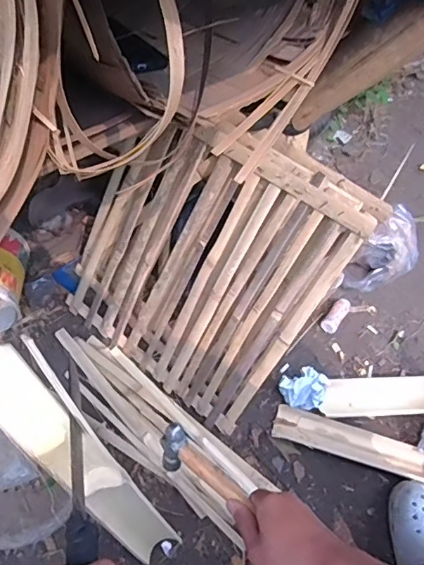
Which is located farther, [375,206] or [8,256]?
[8,256]

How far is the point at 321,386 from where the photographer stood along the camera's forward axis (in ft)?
3.12

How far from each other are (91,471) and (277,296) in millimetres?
422

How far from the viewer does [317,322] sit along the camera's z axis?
3.594 feet

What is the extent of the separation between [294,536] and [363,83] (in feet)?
1.98

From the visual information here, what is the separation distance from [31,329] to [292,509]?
79.5 cm

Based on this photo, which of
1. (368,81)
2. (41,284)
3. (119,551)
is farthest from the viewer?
(41,284)

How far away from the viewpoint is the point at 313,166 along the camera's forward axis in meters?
0.82

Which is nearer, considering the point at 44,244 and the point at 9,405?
the point at 9,405

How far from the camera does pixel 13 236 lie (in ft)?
3.61

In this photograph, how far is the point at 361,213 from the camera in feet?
2.53

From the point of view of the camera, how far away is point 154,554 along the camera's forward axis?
83.7 centimetres

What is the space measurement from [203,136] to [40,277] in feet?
1.79

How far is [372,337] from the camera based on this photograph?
3.595 ft

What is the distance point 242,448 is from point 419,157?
99.9cm

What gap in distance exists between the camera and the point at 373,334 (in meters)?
1.10

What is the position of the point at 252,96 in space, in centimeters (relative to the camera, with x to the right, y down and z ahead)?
(4.4, -20.0, 52.9)

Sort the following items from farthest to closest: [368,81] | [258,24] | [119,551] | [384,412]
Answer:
[384,412]
[119,551]
[368,81]
[258,24]

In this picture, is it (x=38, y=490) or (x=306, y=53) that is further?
(x=38, y=490)

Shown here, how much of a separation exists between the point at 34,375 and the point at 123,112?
31.3 cm

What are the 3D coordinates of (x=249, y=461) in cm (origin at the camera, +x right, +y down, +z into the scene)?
(7.1, 34.2, 93.4)

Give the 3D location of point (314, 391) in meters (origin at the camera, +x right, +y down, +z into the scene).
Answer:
(0.196, 0.209, 0.936)

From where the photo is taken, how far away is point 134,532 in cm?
75.5
